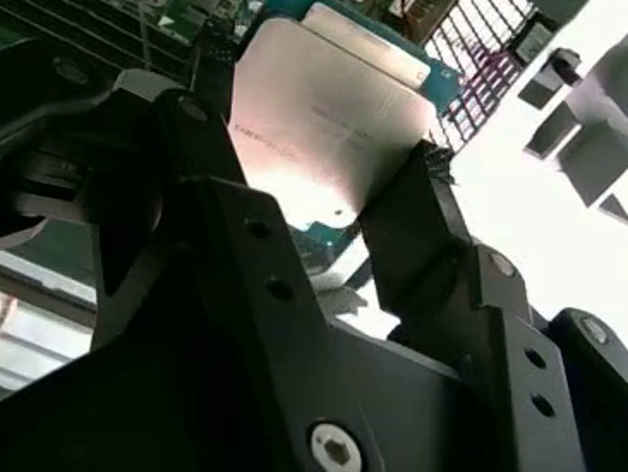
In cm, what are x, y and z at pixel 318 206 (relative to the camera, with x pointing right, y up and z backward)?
(0.1, 0.7, -15.4)

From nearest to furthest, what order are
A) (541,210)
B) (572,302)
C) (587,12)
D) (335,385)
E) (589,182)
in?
1. (335,385)
2. (587,12)
3. (589,182)
4. (541,210)
5. (572,302)

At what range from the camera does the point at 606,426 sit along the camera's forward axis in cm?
10.3

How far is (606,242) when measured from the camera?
0.466 meters

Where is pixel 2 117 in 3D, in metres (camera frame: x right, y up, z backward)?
(-0.041, 0.016, -0.086)

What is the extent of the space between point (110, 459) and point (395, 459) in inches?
1.19

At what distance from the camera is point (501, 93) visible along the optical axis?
0.692 ft

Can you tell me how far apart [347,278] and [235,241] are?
0.624 feet

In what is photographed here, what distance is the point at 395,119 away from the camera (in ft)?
0.463

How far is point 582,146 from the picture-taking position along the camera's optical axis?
40.8 centimetres

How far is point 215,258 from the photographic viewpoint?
8.0 centimetres

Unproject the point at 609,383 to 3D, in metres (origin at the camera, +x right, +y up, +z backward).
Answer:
(0.043, -0.021, -0.105)

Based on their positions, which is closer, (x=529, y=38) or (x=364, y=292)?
(x=529, y=38)

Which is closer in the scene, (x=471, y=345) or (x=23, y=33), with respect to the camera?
(x=471, y=345)

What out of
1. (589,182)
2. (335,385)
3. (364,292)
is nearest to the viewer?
(335,385)

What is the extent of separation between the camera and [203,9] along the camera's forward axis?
0.331m

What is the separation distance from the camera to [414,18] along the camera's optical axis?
32.4cm

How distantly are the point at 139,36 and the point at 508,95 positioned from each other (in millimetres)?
208

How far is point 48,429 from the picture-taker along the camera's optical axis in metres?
0.061

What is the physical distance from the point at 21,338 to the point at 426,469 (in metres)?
0.484

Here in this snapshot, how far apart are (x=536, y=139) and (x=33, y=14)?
27.3 centimetres

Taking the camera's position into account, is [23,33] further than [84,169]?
Yes

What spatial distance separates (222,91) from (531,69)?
11.5 cm
